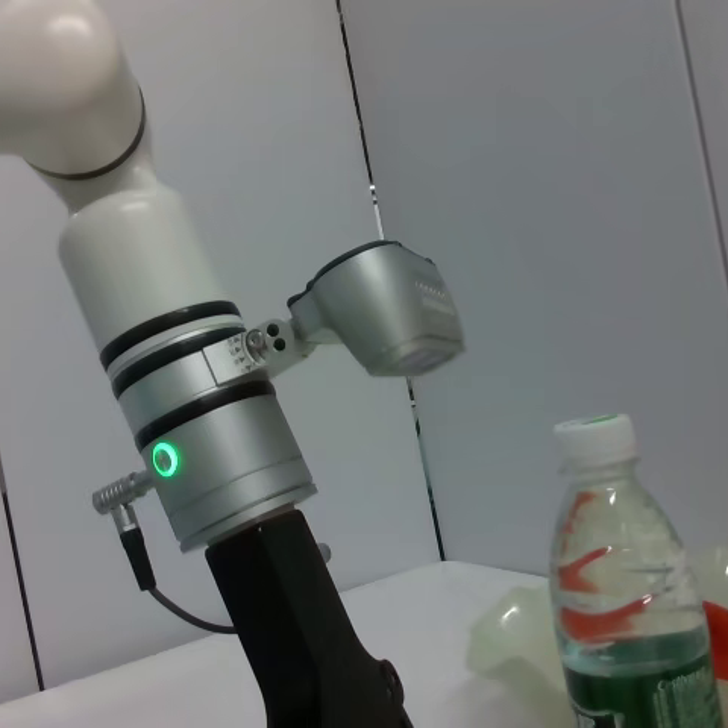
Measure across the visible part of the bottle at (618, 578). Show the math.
Real span ≈ 5.5 cm
Edges: (551, 589), (690, 567)
Span in the image = √((690 − 551)² + (589 − 567)²) = 141 px
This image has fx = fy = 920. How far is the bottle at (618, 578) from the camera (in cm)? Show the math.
Distance = focal length × real span ÷ span in the image = 920 × 5.5 ÷ 141 = 35.9 cm
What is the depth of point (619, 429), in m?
0.365
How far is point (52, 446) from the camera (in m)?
0.814
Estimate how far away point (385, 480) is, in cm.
93.2
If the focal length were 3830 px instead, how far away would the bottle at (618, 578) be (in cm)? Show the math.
Distance = focal length × real span ÷ span in the image = 3830 × 5.5 ÷ 141 = 149.4 cm
